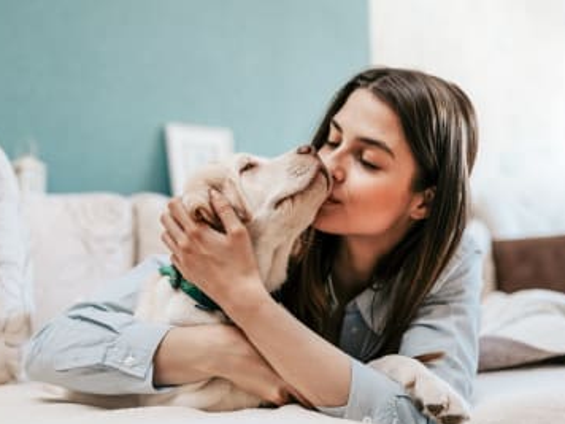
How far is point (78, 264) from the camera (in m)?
1.703
